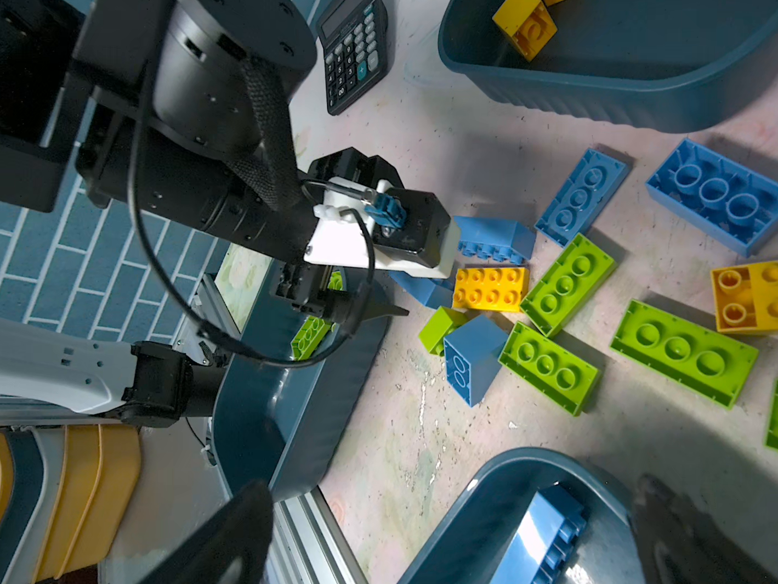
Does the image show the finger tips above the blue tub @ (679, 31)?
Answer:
no
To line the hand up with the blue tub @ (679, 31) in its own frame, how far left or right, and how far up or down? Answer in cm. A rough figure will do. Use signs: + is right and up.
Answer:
(16, 12)
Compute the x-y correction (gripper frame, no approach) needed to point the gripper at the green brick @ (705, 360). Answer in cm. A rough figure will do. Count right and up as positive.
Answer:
(14, -3)
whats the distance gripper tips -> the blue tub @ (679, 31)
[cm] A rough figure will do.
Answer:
31
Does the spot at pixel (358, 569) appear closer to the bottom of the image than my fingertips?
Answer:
yes
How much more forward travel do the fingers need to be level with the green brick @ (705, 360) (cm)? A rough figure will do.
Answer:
10
